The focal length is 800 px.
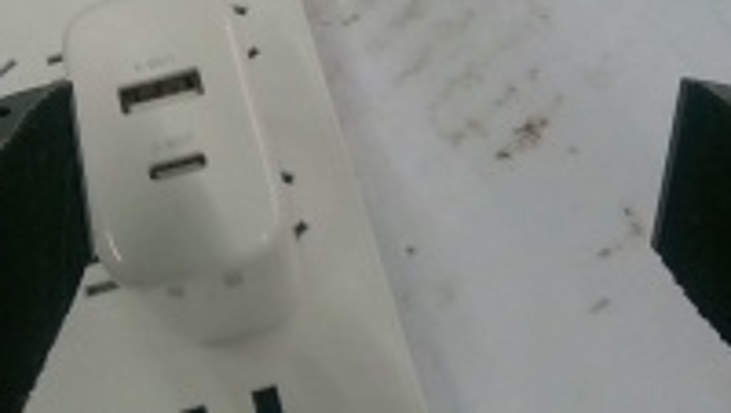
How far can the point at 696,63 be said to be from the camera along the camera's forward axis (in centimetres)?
20.5

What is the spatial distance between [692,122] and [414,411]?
0.245 ft

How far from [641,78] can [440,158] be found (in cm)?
5.5

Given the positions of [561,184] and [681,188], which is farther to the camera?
[561,184]

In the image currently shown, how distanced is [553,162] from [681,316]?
0.04m

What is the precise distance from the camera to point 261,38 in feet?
0.57

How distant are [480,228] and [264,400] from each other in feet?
0.23

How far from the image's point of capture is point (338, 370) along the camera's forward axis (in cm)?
15.3

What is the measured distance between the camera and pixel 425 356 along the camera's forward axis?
0.601 feet

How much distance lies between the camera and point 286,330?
0.509 ft

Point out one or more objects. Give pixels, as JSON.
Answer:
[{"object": "charger", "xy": [188, 166]}]

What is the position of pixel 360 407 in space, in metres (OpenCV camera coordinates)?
(-0.001, 0.037, 0.151)

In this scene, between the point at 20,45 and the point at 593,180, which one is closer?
the point at 20,45

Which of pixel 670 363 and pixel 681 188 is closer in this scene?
pixel 681 188

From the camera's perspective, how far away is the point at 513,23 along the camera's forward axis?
209 millimetres

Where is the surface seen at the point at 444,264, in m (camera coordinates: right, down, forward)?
(0.018, 0.014, 0.189)

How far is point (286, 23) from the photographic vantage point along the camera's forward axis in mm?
176

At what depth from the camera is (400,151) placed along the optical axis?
19.8cm
